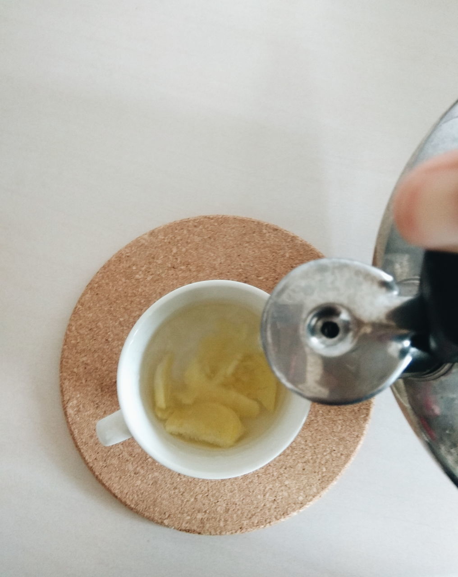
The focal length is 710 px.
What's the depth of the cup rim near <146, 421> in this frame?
Looks like 36.7 centimetres.
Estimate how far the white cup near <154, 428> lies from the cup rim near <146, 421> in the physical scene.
Looks like 0.7 centimetres.
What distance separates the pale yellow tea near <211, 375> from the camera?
Maybe 39.4 centimetres.
